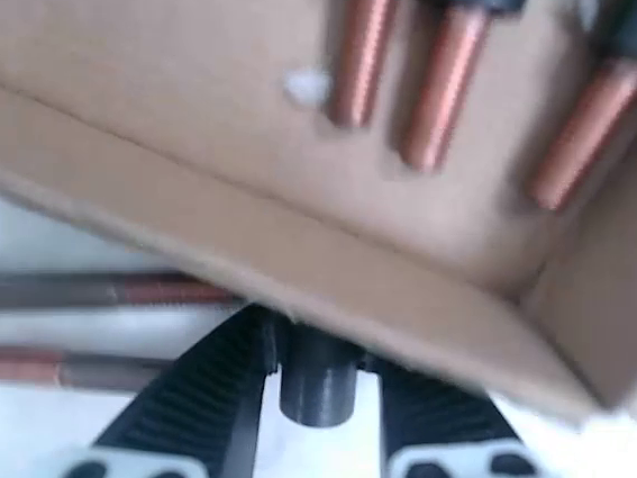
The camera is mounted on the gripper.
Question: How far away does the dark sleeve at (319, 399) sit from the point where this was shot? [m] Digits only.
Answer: 0.119

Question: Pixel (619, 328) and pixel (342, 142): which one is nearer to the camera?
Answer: pixel (619, 328)

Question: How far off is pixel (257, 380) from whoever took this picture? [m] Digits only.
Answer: 0.110

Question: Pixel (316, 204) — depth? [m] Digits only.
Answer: 0.116

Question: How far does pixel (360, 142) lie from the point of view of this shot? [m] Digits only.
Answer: 0.110

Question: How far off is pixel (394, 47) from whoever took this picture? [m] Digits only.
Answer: 0.103

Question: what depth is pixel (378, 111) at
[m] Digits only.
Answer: 0.108

